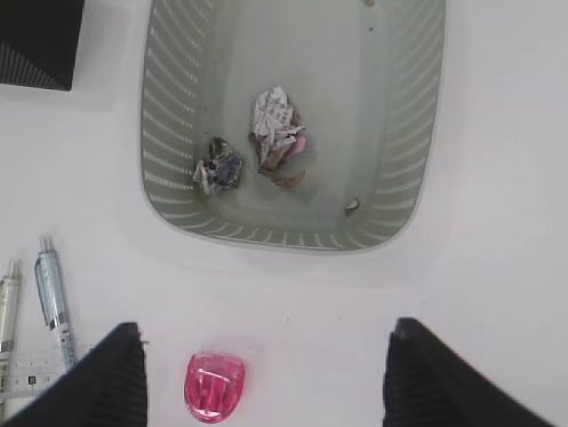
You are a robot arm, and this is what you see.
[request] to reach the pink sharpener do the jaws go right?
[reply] No.
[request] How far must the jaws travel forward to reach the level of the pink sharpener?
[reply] 18.2 centimeters.
